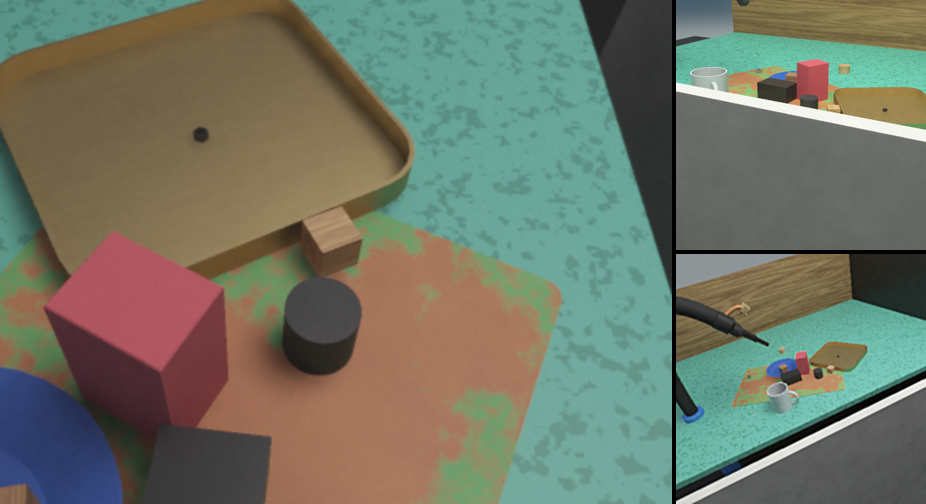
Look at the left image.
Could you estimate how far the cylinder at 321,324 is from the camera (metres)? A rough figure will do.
That's 0.38 metres.
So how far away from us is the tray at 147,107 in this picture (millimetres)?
That's 511 millimetres.
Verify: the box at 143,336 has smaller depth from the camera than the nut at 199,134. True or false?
True
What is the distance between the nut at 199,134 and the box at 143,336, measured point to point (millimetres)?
Somewhere around 229 millimetres.
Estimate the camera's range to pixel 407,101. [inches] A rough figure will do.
I'd say 22 inches.
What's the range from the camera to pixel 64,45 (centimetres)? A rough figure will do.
It's roughly 52 centimetres from the lens.
